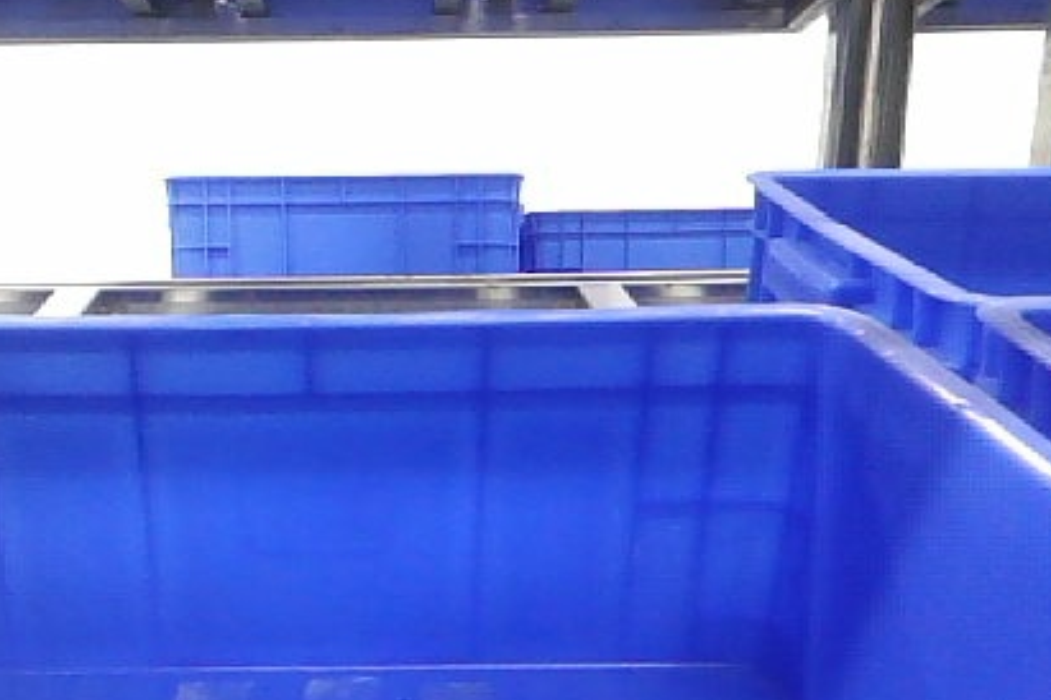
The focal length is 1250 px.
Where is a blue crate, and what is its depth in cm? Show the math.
Position in the image: (264, 223)
Endpoints: (173, 227), (518, 224)
Size in pixels = √((518 - 173)² + (227 - 224)²) = 345 px
True size ≈ 40.0 cm
Depth = focal length · true size / size in pixels = 1250 · 40.0 / 345 = 144.9 cm
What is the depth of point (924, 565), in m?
0.401
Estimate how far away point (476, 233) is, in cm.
145.9
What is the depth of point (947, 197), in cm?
77.2
